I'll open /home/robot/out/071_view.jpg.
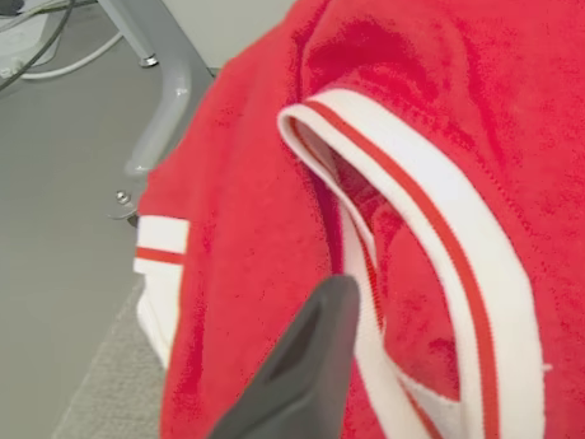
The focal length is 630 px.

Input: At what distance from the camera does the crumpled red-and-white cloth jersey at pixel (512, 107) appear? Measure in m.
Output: 0.156 m
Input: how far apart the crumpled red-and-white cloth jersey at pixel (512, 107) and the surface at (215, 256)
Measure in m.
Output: 0.089 m
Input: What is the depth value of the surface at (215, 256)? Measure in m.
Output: 0.181 m
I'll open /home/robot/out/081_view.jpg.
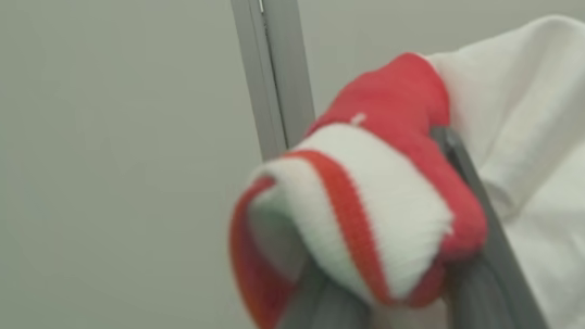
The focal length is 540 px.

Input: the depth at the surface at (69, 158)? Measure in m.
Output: 0.537 m
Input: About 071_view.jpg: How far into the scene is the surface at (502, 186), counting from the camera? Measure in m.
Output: 0.150 m
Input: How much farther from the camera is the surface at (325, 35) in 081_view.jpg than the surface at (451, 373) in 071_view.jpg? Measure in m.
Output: 0.442 m
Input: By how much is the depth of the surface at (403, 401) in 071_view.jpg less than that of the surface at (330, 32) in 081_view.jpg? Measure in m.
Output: 0.433 m
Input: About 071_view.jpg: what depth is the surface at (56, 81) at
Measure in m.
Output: 1.135 m
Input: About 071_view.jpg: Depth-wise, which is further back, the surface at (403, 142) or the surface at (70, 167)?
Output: the surface at (70, 167)
